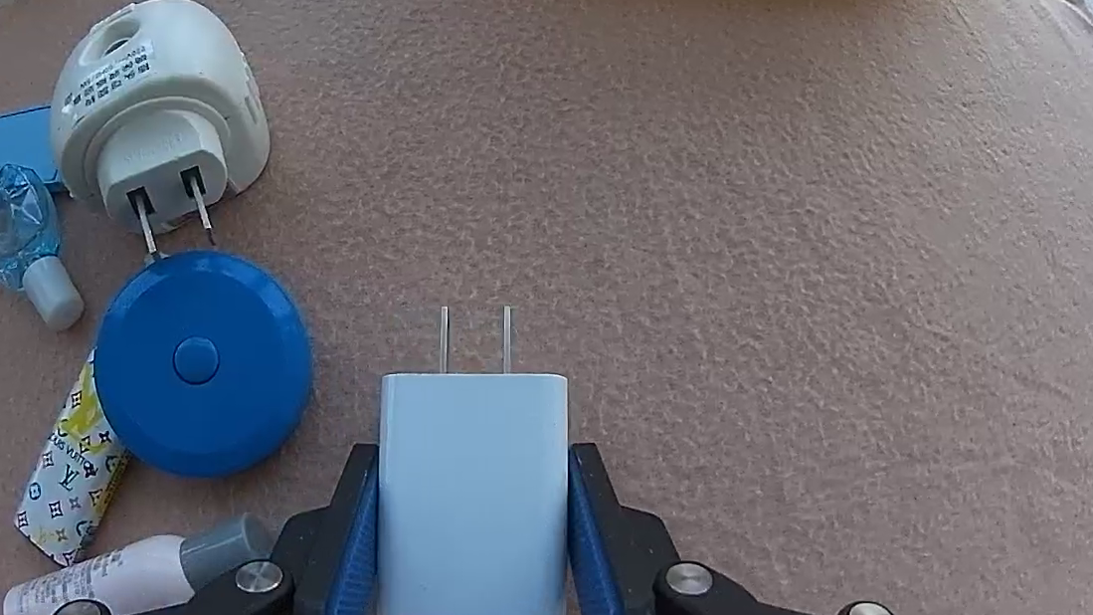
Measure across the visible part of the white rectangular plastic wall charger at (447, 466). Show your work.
True span ≈ 3.4 cm
Opposite edges: (378, 465), (568, 469)
Apparent span = √((568 - 378)² + (469 - 465)²) = 190 px
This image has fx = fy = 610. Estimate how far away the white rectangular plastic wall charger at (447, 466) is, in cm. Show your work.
Depth = focal length · true span / apparent span = 610 · 3.4 / 190 = 10.9 cm
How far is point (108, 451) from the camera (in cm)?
12.1
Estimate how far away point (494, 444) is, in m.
0.107
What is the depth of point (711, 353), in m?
0.131
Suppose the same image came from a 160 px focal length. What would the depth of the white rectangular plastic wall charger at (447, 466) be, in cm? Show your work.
Depth = focal length · true span / apparent span = 160 · 3.4 / 190 = 2.9 cm
